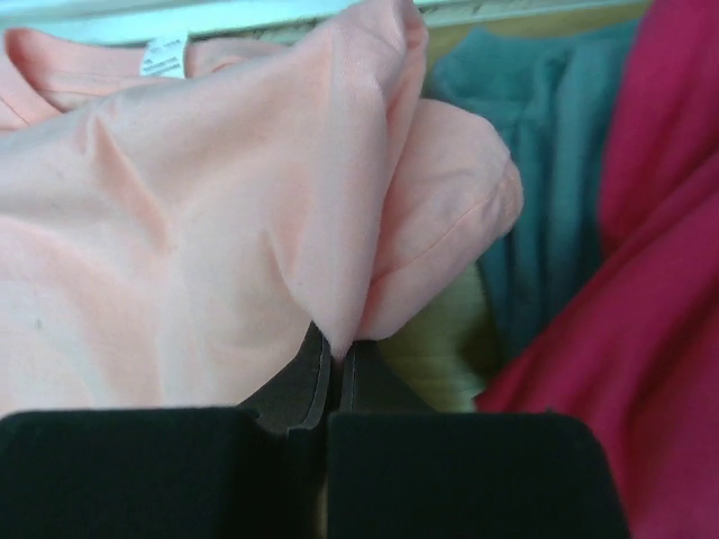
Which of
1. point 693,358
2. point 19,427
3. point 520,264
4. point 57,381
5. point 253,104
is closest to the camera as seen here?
point 19,427

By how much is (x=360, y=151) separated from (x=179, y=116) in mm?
83

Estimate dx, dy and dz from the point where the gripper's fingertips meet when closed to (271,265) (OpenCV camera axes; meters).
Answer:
(-0.026, -0.022, 0.007)

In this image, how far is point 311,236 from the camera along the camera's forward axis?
0.138 meters

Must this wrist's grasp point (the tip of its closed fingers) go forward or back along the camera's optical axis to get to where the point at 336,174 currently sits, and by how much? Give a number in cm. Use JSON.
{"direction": "back", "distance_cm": 3.0}

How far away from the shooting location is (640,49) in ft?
0.482

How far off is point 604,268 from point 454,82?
102 mm

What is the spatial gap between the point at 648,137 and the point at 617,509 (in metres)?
0.145

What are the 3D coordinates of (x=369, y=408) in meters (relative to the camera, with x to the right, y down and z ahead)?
(0.001, 0.024, 0.077)

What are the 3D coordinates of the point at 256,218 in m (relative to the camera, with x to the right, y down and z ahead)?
(-0.038, -0.019, 0.158)

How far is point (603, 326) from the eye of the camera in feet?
0.437

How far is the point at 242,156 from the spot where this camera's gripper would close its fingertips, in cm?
7.4

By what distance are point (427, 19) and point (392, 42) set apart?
87 millimetres

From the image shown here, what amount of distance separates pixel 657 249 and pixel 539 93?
7.9cm

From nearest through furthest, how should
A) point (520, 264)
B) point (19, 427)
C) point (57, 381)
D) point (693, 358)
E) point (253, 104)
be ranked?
1. point (19, 427)
2. point (693, 358)
3. point (253, 104)
4. point (520, 264)
5. point (57, 381)

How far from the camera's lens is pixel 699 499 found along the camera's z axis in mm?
118

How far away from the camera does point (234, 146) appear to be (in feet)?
0.527

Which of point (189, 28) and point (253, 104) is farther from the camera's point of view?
point (189, 28)

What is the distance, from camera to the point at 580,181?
16.2cm

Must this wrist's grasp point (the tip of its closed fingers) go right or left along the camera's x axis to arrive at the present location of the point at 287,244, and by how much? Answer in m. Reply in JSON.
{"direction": "left", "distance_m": 0.020}

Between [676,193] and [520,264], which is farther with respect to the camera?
[520,264]

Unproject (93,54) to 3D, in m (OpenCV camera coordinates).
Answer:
(-0.130, -0.105, 0.211)

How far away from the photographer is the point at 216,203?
168mm

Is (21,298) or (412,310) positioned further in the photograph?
(21,298)

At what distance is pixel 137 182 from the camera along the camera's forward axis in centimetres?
17.6

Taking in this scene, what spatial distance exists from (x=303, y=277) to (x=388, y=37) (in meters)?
0.076

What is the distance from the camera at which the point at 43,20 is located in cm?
21.8
